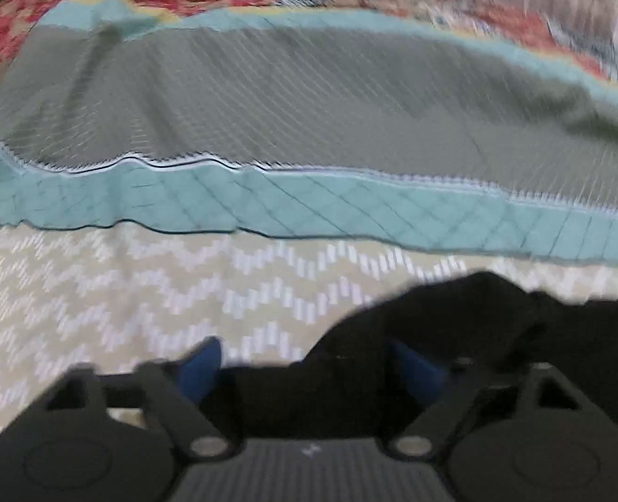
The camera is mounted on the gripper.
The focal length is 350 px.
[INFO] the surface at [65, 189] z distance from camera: 29.1 cm
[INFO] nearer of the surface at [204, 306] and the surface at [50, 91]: The surface at [204, 306]
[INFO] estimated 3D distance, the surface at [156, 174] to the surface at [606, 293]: 41.3 cm
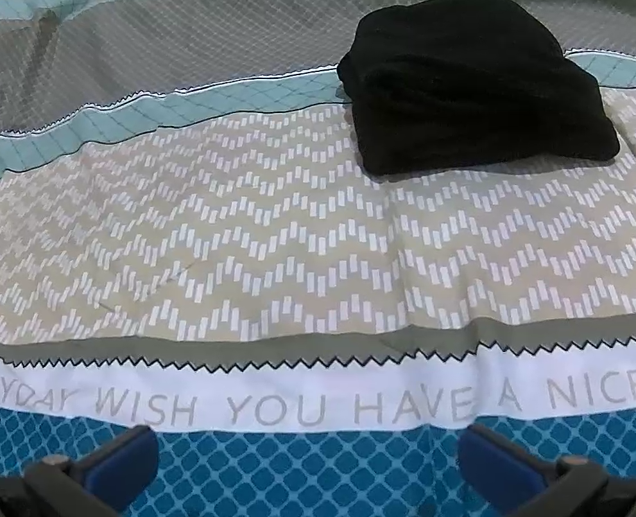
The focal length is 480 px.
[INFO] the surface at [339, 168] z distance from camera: 37.9 cm
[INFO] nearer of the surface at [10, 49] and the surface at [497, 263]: The surface at [497, 263]
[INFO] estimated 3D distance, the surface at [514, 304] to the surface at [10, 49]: 78.3 cm
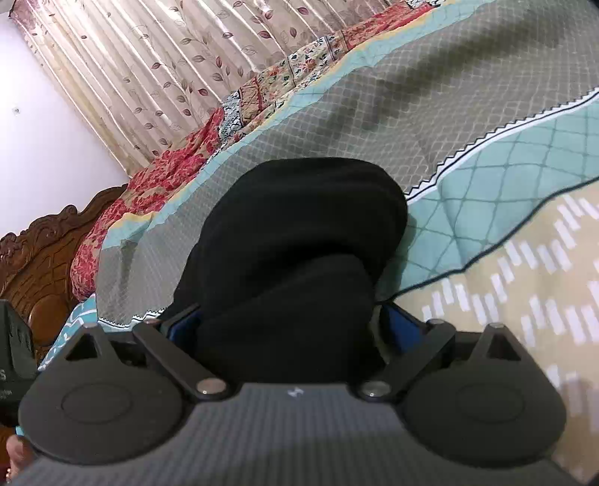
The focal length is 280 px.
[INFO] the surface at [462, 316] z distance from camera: 12.7 cm
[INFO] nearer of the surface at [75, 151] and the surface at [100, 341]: The surface at [100, 341]
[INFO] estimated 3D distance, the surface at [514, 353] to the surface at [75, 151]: 170.0 cm
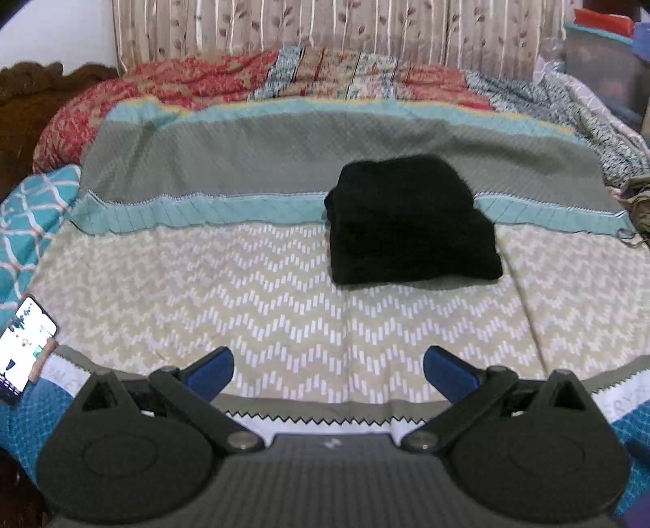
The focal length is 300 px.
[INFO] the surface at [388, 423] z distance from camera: 23.6 cm
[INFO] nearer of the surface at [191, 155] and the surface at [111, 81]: The surface at [191, 155]
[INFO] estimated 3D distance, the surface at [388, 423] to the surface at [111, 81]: 121.1 cm
